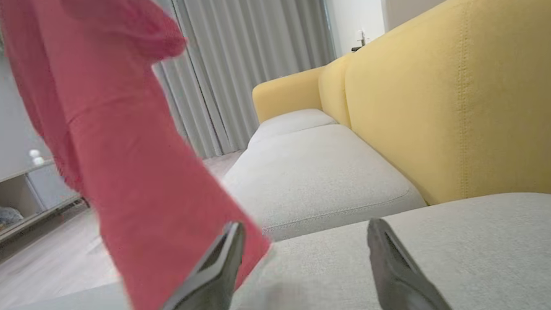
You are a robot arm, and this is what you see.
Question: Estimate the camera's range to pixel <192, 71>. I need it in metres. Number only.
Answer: 3.7

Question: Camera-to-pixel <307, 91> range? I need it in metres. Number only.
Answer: 2.8

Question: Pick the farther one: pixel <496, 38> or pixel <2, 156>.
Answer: pixel <2, 156>

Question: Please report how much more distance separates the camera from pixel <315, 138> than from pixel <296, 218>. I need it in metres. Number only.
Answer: 0.7

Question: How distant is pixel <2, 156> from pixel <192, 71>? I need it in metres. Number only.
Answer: 1.9

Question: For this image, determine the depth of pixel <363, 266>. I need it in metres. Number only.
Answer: 0.3

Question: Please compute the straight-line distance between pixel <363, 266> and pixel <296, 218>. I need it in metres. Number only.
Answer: 0.3

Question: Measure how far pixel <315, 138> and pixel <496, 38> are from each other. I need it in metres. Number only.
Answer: 0.8

